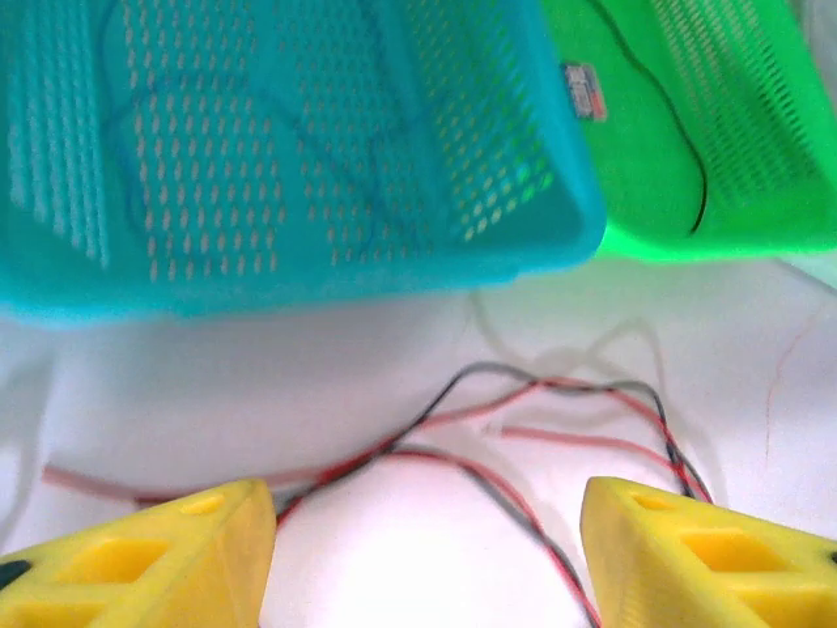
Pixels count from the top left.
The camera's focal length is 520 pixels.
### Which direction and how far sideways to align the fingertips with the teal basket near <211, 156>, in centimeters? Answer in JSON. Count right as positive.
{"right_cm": -12.5}

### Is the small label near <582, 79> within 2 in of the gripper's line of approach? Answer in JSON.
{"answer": false}

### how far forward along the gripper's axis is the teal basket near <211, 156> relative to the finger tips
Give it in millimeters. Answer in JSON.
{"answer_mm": 239}

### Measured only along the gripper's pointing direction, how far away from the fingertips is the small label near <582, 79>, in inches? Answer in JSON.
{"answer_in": 16.1}

